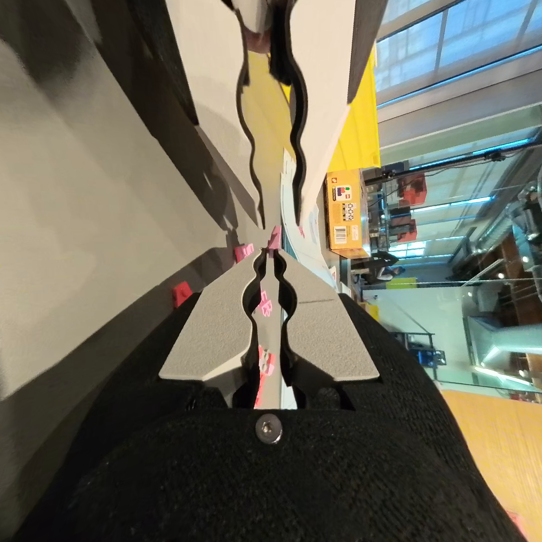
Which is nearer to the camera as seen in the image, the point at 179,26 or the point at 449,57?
the point at 179,26

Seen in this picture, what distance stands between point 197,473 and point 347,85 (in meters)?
0.138

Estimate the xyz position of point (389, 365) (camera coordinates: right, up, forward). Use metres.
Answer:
(0.035, -0.028, 0.067)

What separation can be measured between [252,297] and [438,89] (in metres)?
3.853

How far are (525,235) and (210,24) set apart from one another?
4983 mm

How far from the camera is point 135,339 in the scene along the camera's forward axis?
10.2 centimetres

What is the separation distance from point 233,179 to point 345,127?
269 millimetres

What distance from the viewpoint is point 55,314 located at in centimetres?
7.9

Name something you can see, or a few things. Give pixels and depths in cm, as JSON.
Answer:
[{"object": "small pink brick", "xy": [275, 238], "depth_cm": 14.5}, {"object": "counter", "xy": [73, 190], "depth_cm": 8.6}]

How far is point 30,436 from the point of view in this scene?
0.233ft

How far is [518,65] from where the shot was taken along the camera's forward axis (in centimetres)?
236.9

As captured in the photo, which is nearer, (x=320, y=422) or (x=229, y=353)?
(x=320, y=422)

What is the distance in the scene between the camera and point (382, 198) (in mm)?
3672

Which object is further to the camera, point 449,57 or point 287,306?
point 449,57

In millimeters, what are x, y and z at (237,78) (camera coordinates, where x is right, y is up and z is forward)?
(-14, 79, 93)

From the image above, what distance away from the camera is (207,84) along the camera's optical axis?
0.093 m

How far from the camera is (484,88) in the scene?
8.466 ft

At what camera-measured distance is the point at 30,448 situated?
0.071 m
